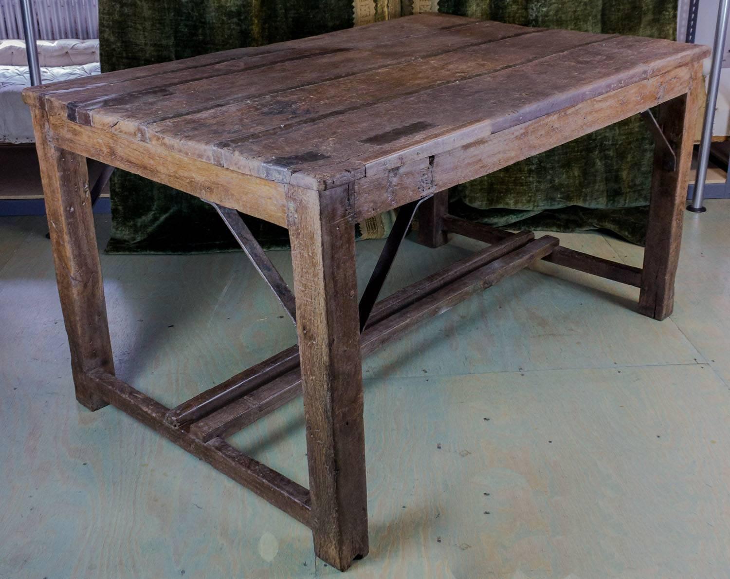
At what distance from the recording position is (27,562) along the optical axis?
1641 millimetres

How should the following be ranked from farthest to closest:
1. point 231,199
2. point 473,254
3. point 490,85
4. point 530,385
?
point 473,254 > point 530,385 > point 490,85 > point 231,199

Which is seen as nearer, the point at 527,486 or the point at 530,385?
the point at 527,486

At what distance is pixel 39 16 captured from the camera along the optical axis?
330 cm

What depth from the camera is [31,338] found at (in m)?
2.46

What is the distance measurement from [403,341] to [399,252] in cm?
62

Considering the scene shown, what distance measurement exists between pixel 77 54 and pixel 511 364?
2072 mm

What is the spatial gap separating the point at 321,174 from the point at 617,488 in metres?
0.98

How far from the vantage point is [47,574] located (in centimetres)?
161

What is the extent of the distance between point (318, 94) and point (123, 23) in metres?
1.36

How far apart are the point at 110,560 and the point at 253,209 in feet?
2.45

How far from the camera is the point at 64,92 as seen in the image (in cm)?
185

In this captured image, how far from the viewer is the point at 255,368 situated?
2.04 m

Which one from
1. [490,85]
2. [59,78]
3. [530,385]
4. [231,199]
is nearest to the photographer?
[231,199]

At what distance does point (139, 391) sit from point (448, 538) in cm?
85

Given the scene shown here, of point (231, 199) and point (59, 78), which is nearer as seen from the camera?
point (231, 199)

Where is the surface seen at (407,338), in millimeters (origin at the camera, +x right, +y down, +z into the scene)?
(120, 139, 2447)

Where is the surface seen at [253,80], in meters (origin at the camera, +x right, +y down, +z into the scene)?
(-0.25, -0.47, 1.91)

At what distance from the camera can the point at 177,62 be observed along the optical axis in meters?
2.12

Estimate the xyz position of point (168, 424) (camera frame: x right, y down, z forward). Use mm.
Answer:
(-435, 299, 1895)

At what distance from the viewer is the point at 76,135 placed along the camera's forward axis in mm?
1778

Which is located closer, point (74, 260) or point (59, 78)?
point (74, 260)

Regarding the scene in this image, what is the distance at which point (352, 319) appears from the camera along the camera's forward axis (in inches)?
57.3
